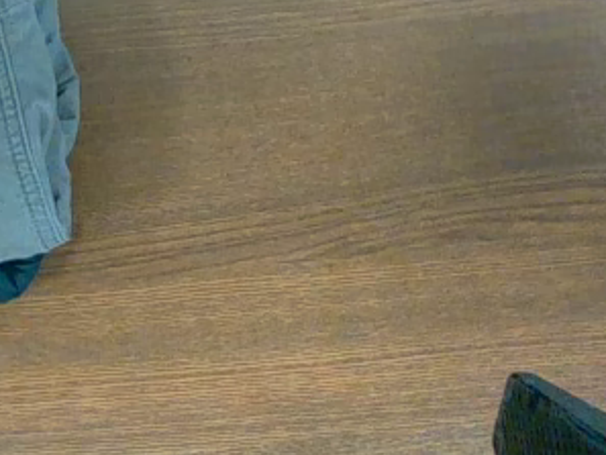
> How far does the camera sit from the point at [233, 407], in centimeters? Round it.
About 37 cm.
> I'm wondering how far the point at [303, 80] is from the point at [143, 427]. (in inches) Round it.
roughly 10 in
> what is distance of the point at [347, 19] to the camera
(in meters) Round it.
Maybe 0.48 m.
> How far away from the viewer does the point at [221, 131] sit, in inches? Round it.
That's 17 in.
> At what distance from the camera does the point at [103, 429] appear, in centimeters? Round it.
36 cm, roughly.
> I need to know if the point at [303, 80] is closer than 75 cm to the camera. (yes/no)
Yes.
